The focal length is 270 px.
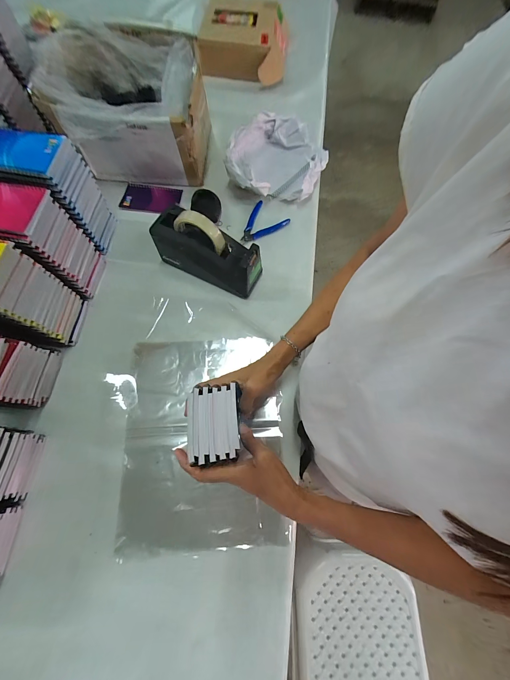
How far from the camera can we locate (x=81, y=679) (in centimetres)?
35.5

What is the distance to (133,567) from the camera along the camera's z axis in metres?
0.395

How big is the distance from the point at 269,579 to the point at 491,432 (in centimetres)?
39.5

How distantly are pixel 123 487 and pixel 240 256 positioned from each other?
43.0 centimetres

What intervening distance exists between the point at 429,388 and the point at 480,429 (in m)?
0.036

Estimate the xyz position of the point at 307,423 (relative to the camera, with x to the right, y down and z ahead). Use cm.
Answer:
(6.7, 10.7, 34.8)

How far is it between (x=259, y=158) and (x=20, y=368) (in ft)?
2.226

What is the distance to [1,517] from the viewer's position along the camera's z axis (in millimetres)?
388

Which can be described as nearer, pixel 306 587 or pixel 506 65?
pixel 506 65

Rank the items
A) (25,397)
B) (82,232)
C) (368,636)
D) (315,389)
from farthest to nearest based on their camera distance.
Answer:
(368,636), (82,232), (25,397), (315,389)

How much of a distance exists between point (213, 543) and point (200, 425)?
0.212 meters

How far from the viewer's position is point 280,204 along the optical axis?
2.082 ft

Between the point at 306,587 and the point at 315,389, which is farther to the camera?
the point at 306,587

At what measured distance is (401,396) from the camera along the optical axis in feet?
0.698

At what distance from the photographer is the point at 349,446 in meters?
0.298

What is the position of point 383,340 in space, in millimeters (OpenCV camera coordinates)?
(106, 1, 223)

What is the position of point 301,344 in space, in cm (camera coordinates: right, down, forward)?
(7.0, 0.7, 40.9)

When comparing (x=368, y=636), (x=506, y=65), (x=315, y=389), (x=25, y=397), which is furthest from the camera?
(x=368, y=636)

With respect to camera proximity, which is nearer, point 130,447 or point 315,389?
point 315,389

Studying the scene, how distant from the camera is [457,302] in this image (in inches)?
6.96

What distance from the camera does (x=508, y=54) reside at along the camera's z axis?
0.151 meters

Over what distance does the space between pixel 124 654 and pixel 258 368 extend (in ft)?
1.388

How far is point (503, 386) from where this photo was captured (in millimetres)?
157
